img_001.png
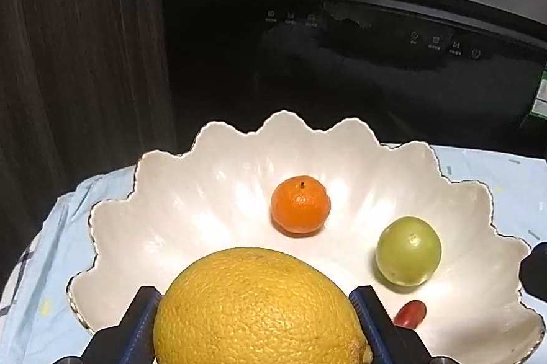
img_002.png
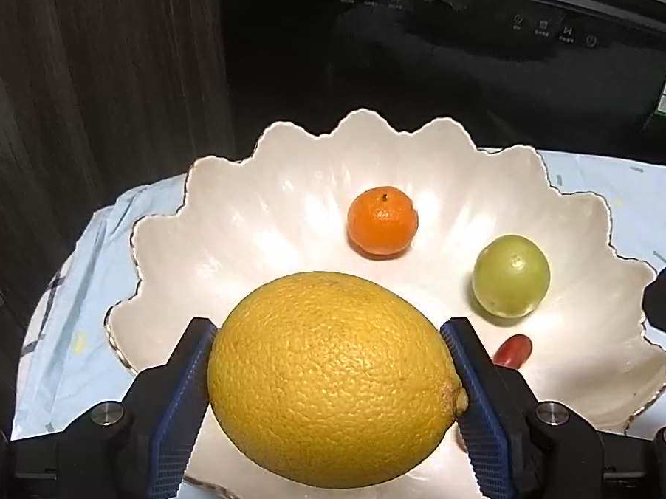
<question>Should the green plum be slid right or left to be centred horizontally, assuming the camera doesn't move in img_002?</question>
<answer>Left.</answer>
